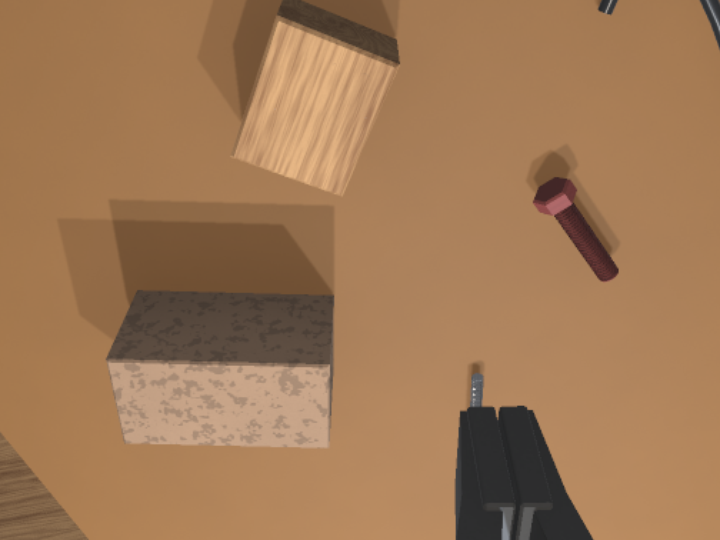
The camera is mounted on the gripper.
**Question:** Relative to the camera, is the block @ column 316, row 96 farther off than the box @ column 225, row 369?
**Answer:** No.

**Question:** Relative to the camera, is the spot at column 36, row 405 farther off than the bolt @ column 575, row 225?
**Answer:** Yes.

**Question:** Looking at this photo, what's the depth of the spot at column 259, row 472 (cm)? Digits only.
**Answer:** 33.1

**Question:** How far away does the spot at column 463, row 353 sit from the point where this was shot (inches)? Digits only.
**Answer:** 11.5

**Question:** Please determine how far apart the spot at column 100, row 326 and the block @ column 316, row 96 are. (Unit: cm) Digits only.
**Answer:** 14.0

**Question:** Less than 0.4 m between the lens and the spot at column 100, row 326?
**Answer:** Yes.

